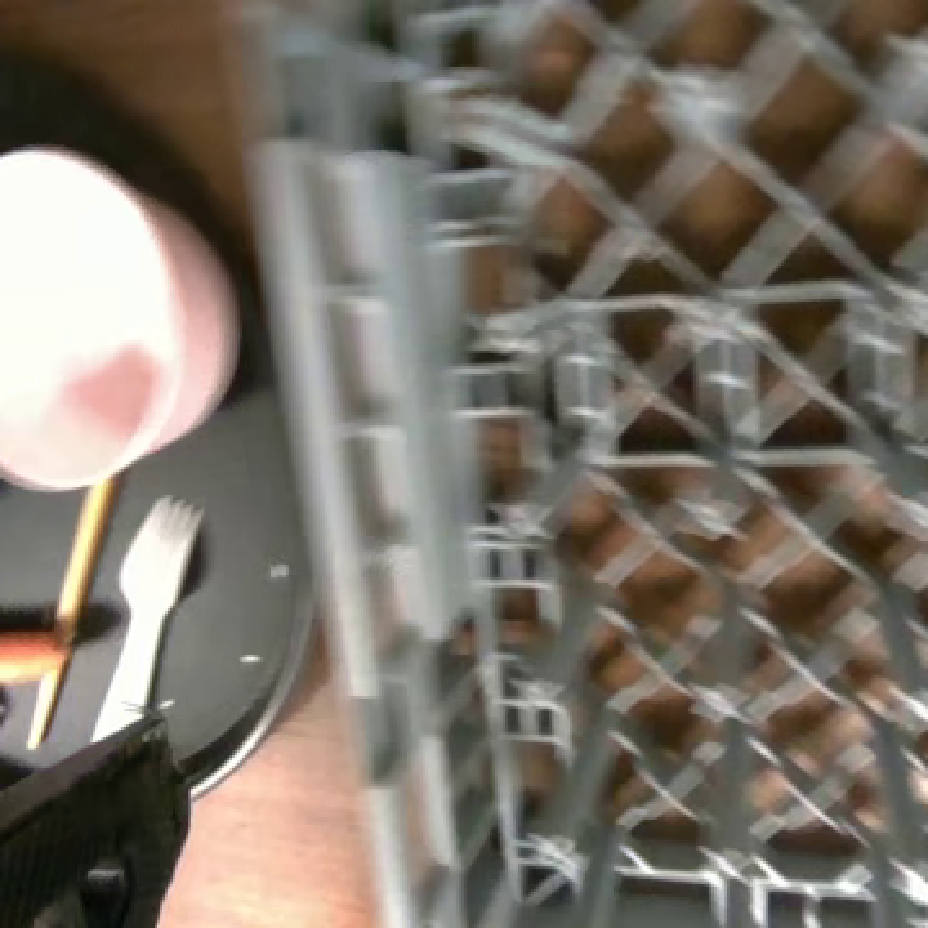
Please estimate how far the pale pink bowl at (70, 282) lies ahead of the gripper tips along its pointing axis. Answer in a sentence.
The gripper's remaining advance to be level with the pale pink bowl at (70, 282) is 0.272m.
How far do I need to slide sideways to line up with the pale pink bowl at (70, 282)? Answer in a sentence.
Centering the tool tip on the pale pink bowl at (70, 282) calls for a sideways translation of 0.208m left.
